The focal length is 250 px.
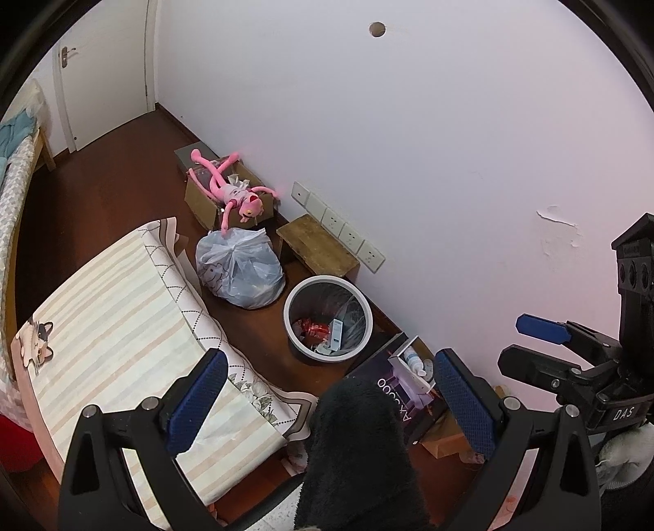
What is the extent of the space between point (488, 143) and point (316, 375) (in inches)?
33.75

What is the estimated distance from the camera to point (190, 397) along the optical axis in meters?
0.074

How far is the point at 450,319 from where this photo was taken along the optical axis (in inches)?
28.37

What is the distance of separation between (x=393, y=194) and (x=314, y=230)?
0.349 m

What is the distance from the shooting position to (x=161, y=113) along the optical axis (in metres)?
1.503

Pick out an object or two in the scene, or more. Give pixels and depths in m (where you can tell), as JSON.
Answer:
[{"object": "black fuzzy leg", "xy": [355, 454]}, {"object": "pink plush toy", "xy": [234, 196], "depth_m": 0.874}, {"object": "white round trash bin", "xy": [328, 317], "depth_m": 0.866}, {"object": "striped cloth", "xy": [122, 327], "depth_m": 0.359}, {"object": "low wooden stool", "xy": [317, 244], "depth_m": 0.869}]

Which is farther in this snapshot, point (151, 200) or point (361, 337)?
point (151, 200)

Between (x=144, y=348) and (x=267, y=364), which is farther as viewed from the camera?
(x=267, y=364)

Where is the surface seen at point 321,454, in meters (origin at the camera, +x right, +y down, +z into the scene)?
(-0.012, 0.285, 0.331)

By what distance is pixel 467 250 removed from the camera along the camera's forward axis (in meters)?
0.566

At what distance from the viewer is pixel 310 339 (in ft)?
2.691

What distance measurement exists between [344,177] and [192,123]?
1246 millimetres

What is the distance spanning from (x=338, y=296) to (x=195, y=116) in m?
1.398

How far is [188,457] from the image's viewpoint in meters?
0.287

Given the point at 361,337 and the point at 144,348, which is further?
the point at 361,337

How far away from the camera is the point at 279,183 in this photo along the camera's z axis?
953 mm

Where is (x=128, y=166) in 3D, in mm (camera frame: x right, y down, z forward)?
(-1313, -729, 1127)

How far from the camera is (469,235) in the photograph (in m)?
0.543
